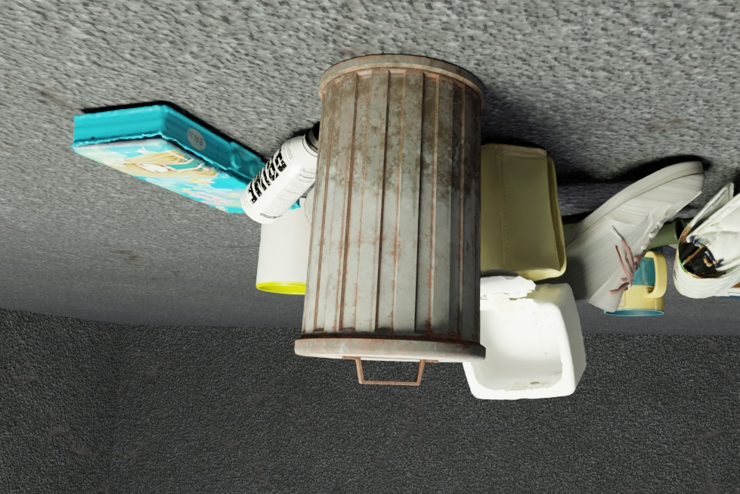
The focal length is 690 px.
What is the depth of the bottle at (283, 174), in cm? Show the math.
Edges: (318, 125), (244, 212)
True size ≈ 10.0 cm
Size in pixels = √((318 - 244)² + (212 - 125)²) = 114 px
Distance from the camera = focal length · true size / size in pixels = 690 · 10.0 / 114 = 60.5 cm
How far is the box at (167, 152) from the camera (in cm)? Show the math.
Edges: (78, 114), (250, 181)
True size ≈ 17.2 cm
Size in pixels = √((250 - 78)² + (181 - 114)²) = 185 px
Distance from the camera = focal length · true size / size in pixels = 690 · 17.2 / 185 = 64.2 cm
